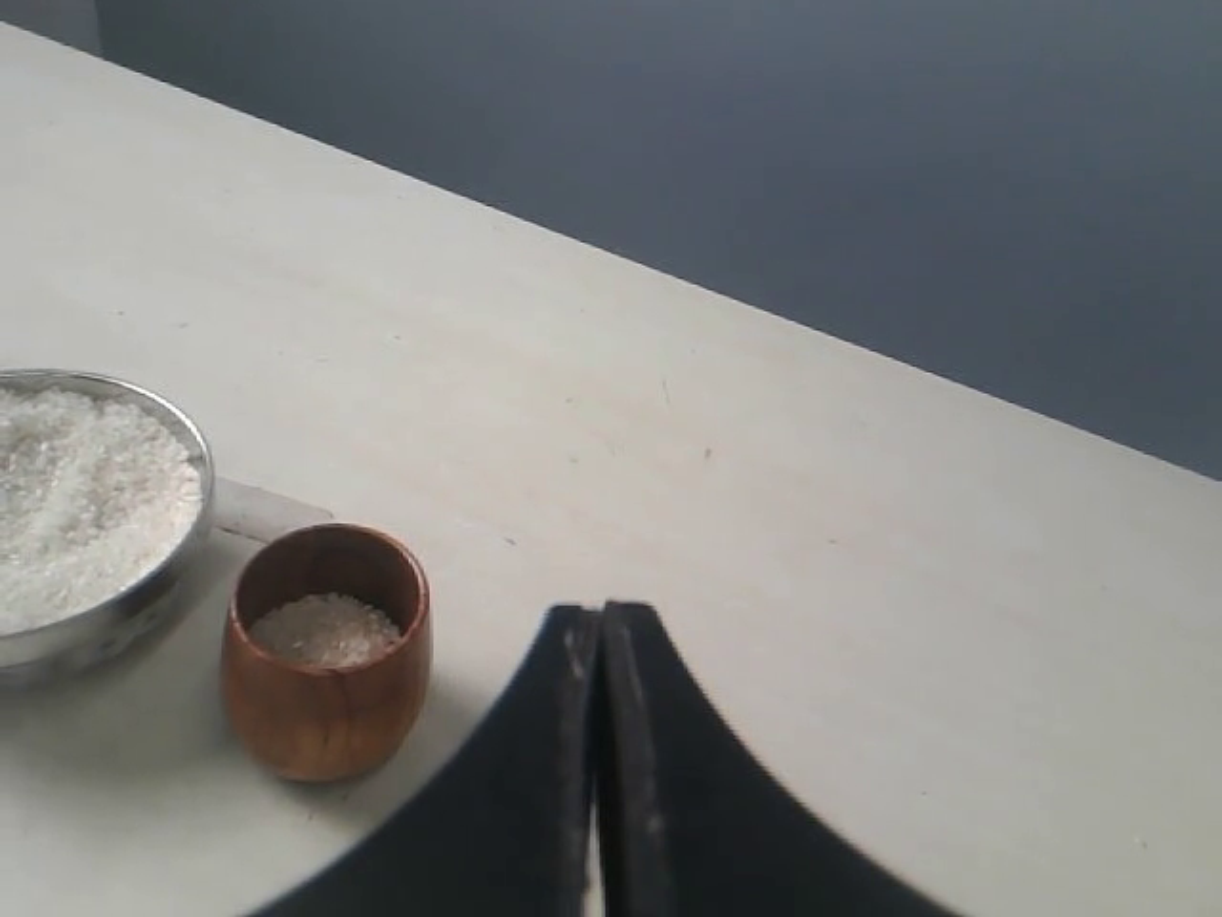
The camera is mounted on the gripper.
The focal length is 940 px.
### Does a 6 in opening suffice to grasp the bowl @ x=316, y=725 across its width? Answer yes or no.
yes

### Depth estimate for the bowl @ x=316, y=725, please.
31.5 cm from the camera.

